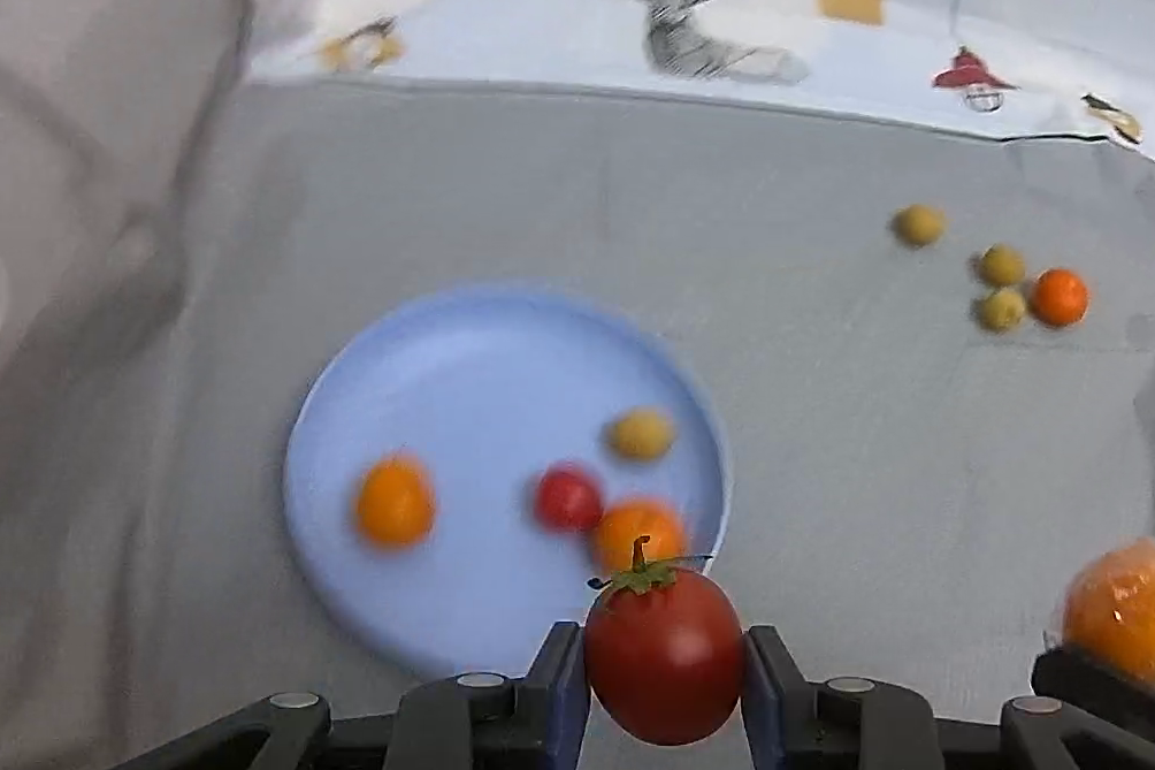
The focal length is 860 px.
### Find a light blue plate. Give the pixel, then the depth in cm. If it isn't there, say "null".
x=465, y=383, 39.9cm

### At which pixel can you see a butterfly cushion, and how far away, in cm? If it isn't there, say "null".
null

### Could you estimate how far the wrapped orange is from the camera (cm)? If it isn't there, say "null".
About 18.3cm.

### Edge to edge, how wide is the small red tomato near x=568, y=498 (cm)? If it isn't there, say "null".
It measures about 3.1cm.

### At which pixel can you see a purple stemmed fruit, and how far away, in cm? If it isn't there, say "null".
null

